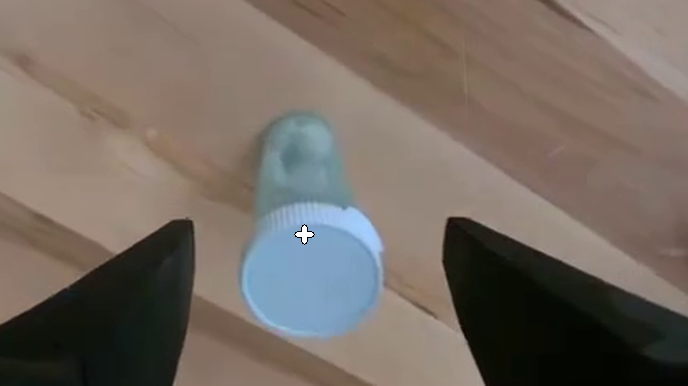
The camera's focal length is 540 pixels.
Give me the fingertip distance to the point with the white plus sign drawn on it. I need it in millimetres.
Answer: 13 mm
